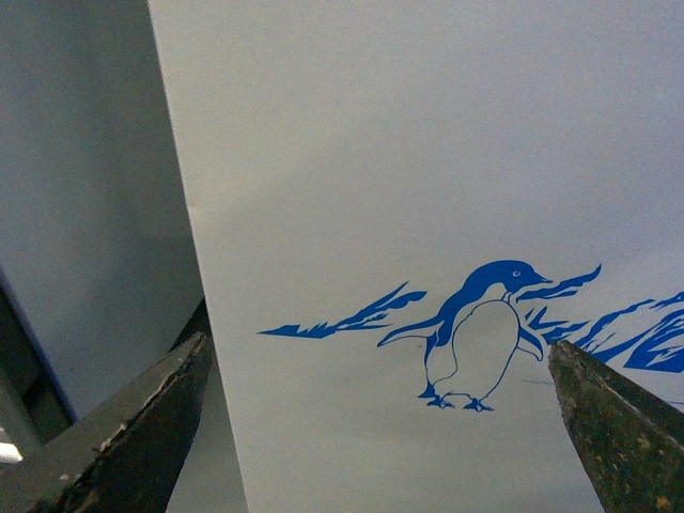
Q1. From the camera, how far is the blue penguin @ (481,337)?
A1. about 25.2cm

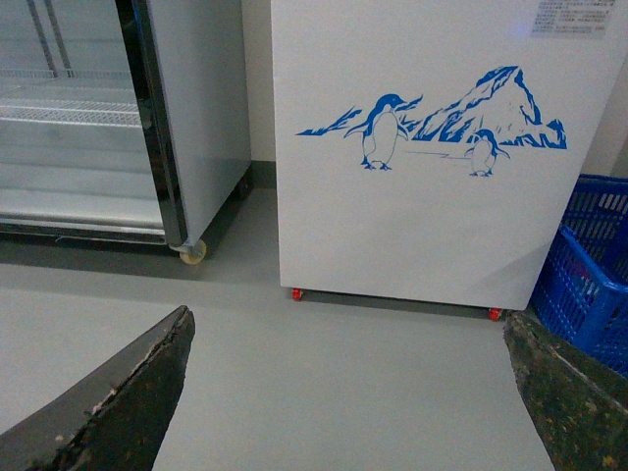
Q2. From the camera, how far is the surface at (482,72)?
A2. about 58.9cm

